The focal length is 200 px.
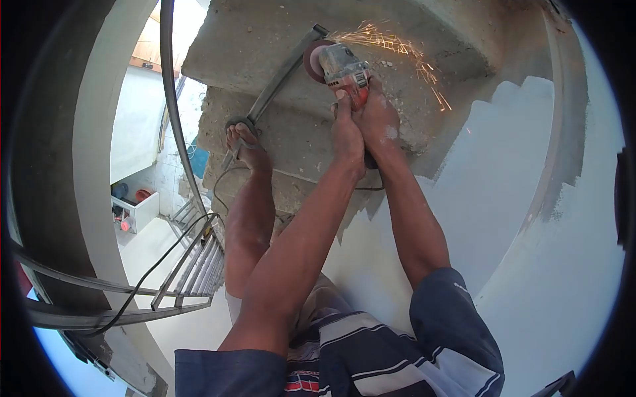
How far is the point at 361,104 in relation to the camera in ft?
0.990

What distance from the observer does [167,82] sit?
0.328m

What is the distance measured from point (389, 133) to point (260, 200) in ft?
1.037

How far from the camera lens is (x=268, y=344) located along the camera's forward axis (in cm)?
17.8

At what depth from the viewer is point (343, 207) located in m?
0.296

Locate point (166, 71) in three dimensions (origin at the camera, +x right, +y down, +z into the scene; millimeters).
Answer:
(-362, -302, 303)

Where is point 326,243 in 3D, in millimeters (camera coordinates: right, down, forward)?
(8, 61, 280)

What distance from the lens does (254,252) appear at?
30.5 centimetres

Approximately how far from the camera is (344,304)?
1.973ft

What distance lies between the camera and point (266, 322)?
206 mm

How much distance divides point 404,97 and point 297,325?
65.3 cm

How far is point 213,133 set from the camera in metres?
0.638

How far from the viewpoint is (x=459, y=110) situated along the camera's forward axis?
1.321 ft

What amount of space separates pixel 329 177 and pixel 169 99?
481 millimetres

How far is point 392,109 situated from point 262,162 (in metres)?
0.430

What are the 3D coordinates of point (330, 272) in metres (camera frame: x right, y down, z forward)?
(0.049, 0.363, 0.973)
